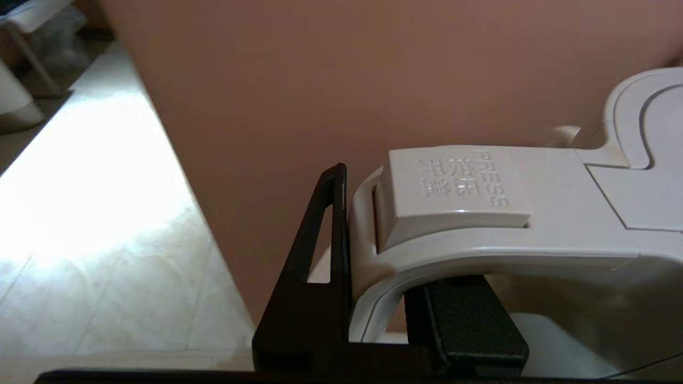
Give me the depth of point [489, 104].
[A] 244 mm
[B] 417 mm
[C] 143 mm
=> [B]
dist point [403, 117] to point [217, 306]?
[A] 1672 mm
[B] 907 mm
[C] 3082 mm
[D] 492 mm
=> [B]
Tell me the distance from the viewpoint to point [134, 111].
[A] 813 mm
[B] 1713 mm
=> [B]
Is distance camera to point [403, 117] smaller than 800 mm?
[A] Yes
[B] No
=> [A]
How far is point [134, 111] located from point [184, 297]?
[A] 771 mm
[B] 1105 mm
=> [B]
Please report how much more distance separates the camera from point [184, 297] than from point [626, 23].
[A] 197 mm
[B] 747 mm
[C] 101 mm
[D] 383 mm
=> [B]
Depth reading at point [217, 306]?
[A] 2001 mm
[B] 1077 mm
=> [B]
